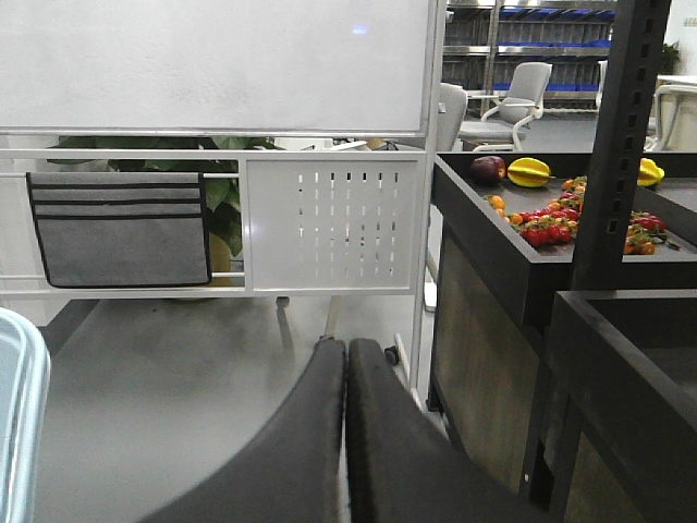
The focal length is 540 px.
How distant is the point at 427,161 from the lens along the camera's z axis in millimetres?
1288

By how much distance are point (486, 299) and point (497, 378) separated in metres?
0.156

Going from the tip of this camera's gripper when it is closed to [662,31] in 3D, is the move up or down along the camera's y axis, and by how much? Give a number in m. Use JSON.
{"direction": "up", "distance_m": 0.265}

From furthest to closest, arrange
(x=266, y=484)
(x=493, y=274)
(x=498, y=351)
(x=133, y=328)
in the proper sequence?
1. (x=133, y=328)
2. (x=498, y=351)
3. (x=493, y=274)
4. (x=266, y=484)

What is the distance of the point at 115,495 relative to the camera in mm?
1294

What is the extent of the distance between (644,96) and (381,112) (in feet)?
2.341

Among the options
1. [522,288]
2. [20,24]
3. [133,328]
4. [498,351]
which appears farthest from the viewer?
[133,328]

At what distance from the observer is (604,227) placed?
2.173 feet

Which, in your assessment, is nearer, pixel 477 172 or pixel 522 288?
pixel 522 288

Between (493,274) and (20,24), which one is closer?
(493,274)

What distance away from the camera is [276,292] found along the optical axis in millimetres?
1410

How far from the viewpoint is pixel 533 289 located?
0.768 metres

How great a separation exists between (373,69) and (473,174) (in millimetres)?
370

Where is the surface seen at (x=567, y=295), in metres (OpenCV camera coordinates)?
(0.270, 0.062, 0.658)

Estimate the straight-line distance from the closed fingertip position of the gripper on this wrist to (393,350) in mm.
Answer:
1721

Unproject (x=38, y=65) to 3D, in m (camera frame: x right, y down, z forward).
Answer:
(-0.672, -0.393, 1.190)

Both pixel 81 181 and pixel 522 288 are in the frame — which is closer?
pixel 522 288

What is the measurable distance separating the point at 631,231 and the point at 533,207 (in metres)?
0.233

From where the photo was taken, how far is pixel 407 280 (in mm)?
1424

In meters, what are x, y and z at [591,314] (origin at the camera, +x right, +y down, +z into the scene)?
(0.281, 0.079, 0.618)

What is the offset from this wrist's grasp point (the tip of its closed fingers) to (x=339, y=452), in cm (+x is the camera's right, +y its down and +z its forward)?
(-0.1, 0.1, -4.0)

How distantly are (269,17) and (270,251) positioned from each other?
21.59 inches

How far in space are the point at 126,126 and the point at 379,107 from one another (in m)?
0.583

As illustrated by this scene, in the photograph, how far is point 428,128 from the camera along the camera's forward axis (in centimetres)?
126.7

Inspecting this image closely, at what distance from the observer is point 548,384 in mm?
812

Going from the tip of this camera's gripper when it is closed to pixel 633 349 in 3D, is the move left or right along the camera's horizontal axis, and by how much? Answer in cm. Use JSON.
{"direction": "right", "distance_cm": 29.1}

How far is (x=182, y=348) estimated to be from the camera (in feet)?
6.222
